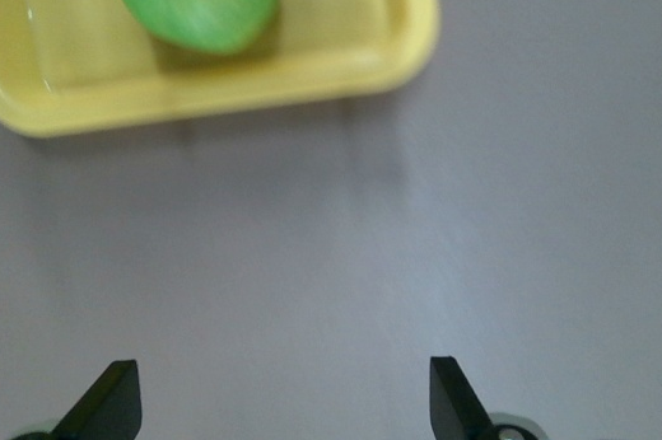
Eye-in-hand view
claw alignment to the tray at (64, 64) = left: 145 mm / up: 119 mm
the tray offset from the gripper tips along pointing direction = 156 mm
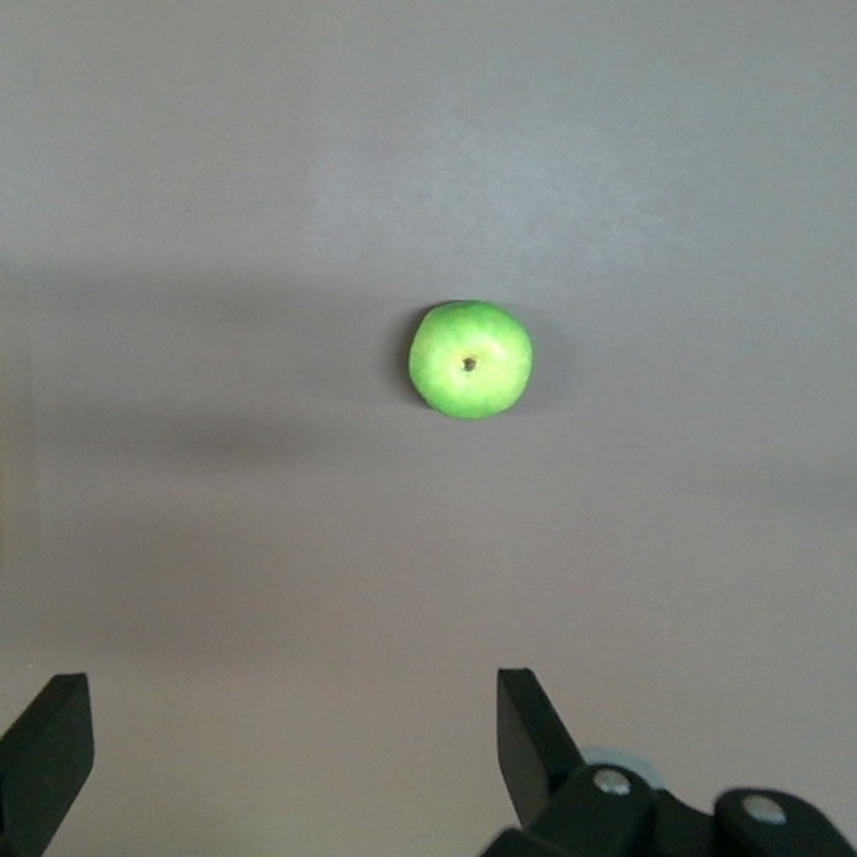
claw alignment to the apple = right: 95 mm / up: 77 mm
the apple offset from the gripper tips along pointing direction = 271 mm
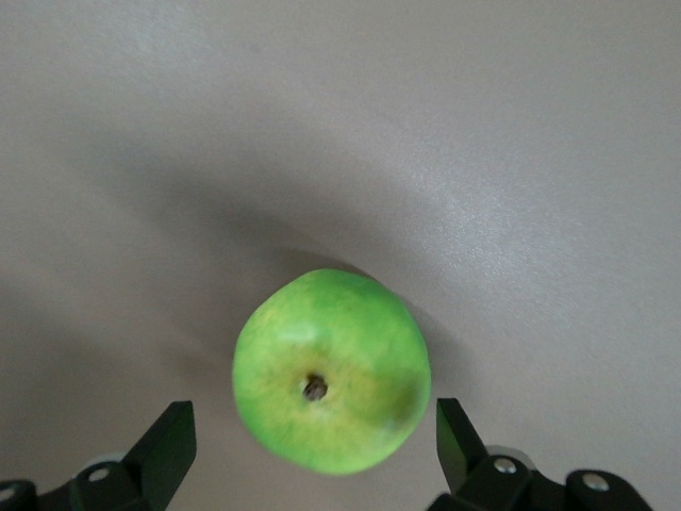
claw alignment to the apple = right: 7 mm / up: 24 mm
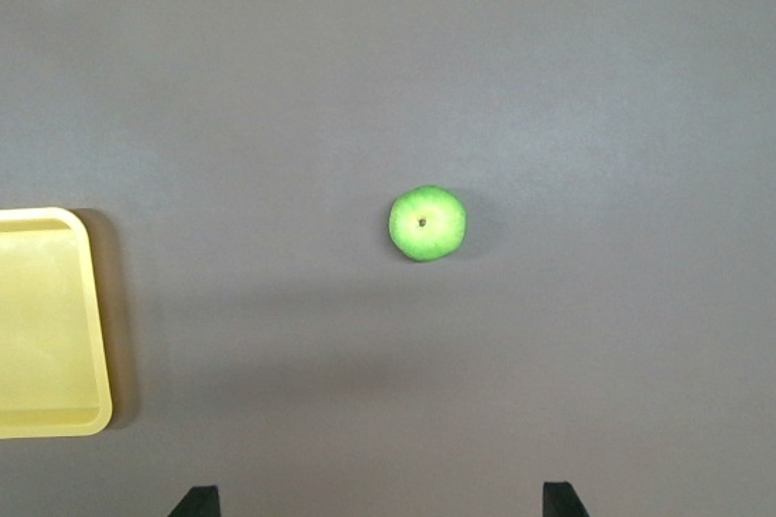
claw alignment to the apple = right: 26 mm / up: 88 mm
